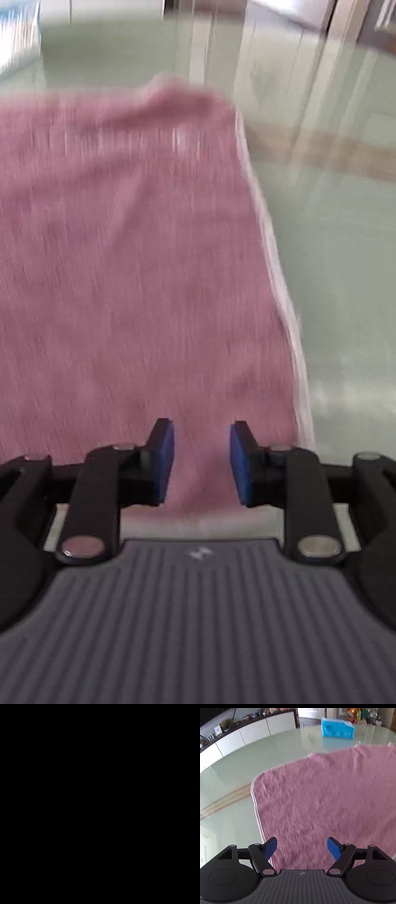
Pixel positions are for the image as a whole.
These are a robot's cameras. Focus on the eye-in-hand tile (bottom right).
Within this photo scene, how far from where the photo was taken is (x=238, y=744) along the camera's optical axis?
1.251m

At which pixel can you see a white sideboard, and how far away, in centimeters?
[241,739], 122.0 centimeters

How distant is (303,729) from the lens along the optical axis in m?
0.418

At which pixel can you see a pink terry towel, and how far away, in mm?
(338, 801), 205 mm

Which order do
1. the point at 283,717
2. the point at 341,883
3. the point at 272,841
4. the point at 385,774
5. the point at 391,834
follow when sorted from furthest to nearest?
the point at 283,717
the point at 385,774
the point at 391,834
the point at 272,841
the point at 341,883

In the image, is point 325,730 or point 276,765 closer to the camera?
point 276,765

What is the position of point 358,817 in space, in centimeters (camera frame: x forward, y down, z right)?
(18.4, 2.0, 10.9)

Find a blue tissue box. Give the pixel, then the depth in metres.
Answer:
(337, 728), 0.333 metres

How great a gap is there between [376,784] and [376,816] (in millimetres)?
90

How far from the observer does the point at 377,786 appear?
218mm

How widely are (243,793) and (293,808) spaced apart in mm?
134

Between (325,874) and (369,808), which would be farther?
(369,808)

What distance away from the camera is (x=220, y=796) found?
0.851 feet

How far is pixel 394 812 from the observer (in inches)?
7.03

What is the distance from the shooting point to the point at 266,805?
0.220 meters

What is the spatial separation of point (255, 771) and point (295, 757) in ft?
0.382

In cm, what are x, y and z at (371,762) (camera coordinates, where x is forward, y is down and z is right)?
(26.9, -13.6, 21.7)

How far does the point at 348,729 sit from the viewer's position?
0.324 metres

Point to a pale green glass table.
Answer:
[244,771]

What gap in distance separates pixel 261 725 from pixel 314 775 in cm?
145.5

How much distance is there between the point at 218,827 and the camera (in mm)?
209
